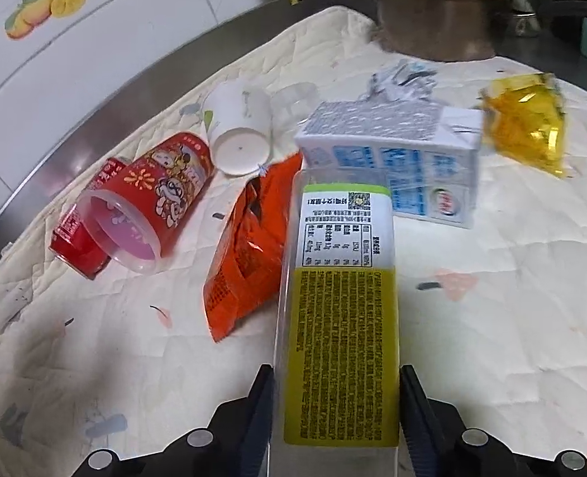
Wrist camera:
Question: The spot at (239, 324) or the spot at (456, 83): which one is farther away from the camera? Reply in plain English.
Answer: Farther: the spot at (456, 83)

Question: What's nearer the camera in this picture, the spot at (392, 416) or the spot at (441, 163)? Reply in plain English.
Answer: The nearer one is the spot at (392, 416).

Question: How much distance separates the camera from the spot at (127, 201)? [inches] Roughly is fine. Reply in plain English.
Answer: 9 in.

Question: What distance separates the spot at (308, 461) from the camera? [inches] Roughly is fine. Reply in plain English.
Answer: Roughly 3 in from the viewpoint.

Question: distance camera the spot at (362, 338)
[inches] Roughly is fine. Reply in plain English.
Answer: 4 in from the camera.

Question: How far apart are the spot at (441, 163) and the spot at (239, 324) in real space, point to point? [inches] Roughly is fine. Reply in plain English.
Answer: 6 in or so.

